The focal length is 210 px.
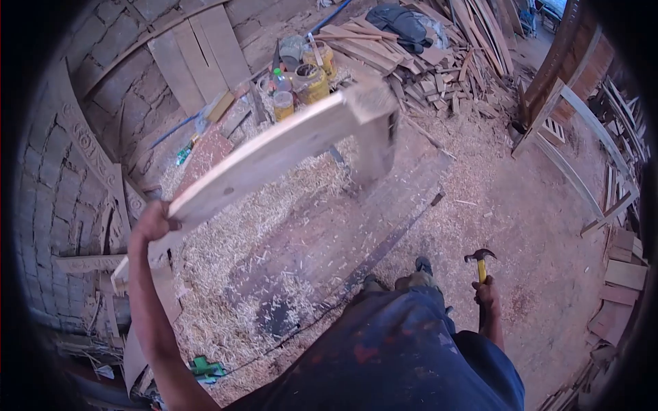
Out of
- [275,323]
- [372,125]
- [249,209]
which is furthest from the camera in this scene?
[249,209]

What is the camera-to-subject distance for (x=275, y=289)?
2.583ft

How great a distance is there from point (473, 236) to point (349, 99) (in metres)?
1.504

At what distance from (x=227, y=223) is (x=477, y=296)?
3.507 feet

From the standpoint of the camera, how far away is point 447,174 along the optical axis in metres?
1.316

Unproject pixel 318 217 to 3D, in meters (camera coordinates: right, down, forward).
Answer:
(-0.065, 0.028, 0.829)

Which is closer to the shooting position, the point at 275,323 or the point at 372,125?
the point at 372,125

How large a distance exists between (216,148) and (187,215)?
558 mm

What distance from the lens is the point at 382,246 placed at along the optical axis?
1.138 m

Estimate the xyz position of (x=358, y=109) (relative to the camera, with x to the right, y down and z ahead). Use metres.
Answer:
(0.034, -0.154, 0.292)

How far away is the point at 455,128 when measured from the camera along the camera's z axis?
1.168 metres

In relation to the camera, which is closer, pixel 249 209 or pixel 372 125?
pixel 372 125

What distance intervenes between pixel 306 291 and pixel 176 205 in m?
0.569

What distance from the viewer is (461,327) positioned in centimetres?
118.9

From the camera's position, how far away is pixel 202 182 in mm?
348

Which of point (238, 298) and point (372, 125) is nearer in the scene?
point (372, 125)

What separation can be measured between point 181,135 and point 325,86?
853 millimetres

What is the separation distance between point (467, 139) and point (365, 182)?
3.191 feet

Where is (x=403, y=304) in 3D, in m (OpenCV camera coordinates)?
(0.151, 0.208, 0.415)

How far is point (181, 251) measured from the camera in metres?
0.827

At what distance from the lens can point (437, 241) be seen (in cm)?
137.9

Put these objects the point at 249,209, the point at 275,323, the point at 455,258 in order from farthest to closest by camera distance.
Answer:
the point at 455,258
the point at 249,209
the point at 275,323

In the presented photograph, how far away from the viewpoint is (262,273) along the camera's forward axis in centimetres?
81.3
